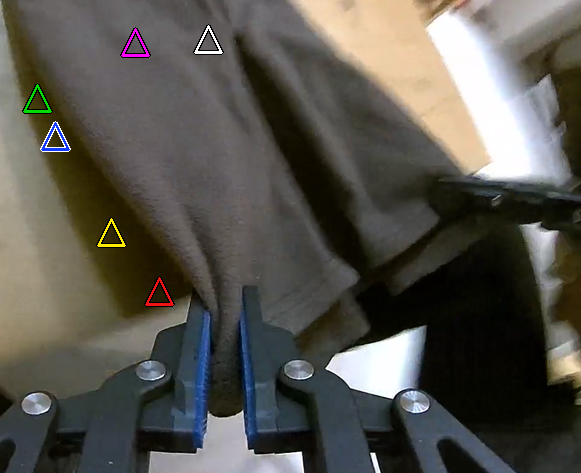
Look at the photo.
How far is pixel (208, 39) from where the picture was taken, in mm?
I'd estimate 186 millimetres.
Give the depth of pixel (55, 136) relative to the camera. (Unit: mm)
Looks like 162 millimetres.
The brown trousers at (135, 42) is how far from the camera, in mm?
The camera is 156 millimetres from the brown trousers at (135, 42).
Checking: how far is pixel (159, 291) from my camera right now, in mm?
It's about 182 millimetres away.
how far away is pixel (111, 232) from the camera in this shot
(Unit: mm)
Estimated at 172 millimetres.
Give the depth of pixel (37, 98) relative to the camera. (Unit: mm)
That's 158 millimetres.
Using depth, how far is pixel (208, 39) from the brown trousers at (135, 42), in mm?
About 46 millimetres apart.
